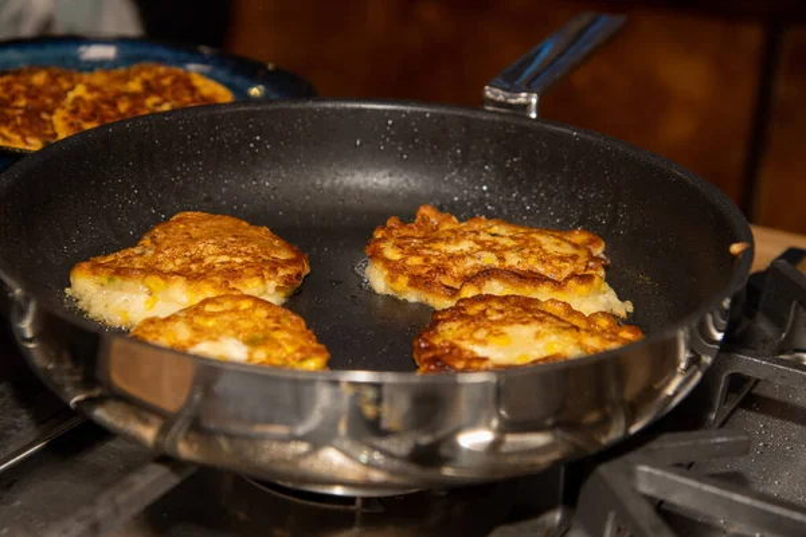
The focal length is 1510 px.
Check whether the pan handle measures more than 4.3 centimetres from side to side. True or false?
False.
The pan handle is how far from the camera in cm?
77.5 centimetres.
